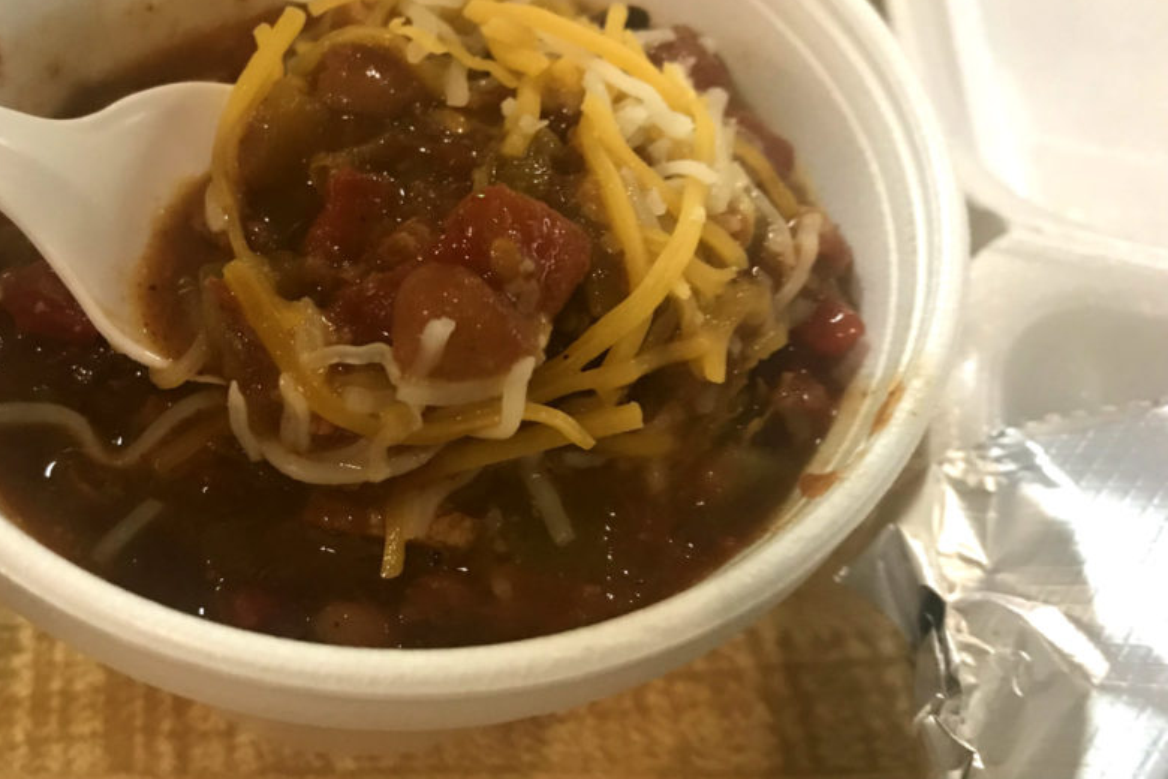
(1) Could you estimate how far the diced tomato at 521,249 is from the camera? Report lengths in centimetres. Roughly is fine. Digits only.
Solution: 16
